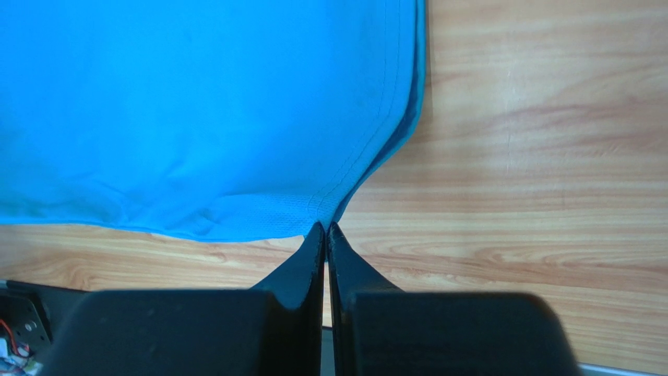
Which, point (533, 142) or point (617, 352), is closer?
point (533, 142)

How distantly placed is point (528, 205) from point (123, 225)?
31.8 centimetres

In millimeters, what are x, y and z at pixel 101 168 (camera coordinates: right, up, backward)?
(-197, 16, -288)

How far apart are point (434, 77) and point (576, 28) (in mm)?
69

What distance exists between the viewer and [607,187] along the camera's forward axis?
18.2cm

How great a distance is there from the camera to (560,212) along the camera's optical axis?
7.61 inches

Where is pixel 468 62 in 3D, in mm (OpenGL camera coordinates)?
(76, 68, -182)

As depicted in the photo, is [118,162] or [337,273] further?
[118,162]

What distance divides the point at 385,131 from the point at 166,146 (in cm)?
16.9

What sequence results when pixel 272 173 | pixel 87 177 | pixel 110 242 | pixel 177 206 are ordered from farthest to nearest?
pixel 110 242, pixel 87 177, pixel 177 206, pixel 272 173

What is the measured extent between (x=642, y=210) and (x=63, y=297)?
508 millimetres

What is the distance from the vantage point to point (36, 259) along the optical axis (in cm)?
36.0

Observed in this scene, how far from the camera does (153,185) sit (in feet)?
0.902

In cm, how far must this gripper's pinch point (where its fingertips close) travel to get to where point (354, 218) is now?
8.6

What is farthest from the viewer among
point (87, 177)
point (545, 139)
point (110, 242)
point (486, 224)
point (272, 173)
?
point (110, 242)

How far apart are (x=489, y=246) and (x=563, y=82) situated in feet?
0.335

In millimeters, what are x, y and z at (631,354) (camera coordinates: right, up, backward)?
(188, -104, -208)

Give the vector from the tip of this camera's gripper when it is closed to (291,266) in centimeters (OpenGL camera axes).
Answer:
(-1.0, -0.5, 5.6)

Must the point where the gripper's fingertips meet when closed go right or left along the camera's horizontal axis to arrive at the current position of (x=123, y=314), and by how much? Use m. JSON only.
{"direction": "left", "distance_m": 0.019}

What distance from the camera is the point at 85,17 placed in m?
0.242

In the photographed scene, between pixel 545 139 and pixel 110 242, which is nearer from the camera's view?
pixel 545 139

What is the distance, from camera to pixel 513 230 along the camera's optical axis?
0.671 ft

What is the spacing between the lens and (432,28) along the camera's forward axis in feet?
0.596

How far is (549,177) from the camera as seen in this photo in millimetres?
189

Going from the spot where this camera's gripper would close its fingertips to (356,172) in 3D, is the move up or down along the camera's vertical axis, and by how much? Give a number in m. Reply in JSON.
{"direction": "up", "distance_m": 0.026}

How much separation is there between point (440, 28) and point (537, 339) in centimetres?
18.5

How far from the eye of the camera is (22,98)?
28.8cm
